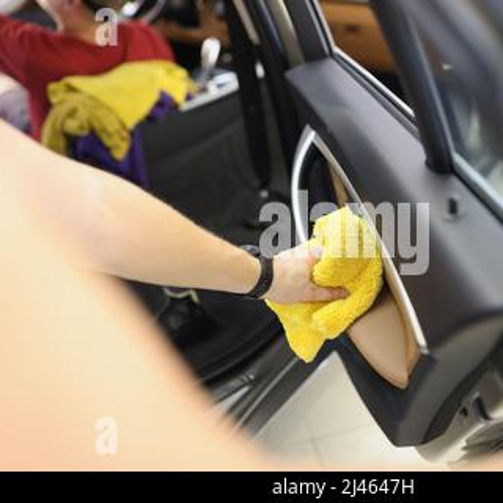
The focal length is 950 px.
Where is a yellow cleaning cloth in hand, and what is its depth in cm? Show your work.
Position in the image: (335, 272)
Opposite edges: (302, 359), (363, 220)
Span in the image = √((363 − 302)² + (359 − 220)²) = 152 px
Actual span ≈ 22.6 cm
Depth = focal length × actual span / span in the image = 950 × 22.6 / 152 = 141.2 cm
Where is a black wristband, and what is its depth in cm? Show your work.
Position in the image: (264, 274)
Opposite edges: (257, 247), (261, 297)
Span in the image = √((261 − 257)² + (297 − 247)²) = 50 px
Actual span ≈ 7.2 cm
Depth = focal length × actual span / span in the image = 950 × 7.2 / 50 = 136.8 cm
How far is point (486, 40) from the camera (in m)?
1.017
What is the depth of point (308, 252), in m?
1.419
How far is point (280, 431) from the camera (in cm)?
177.9
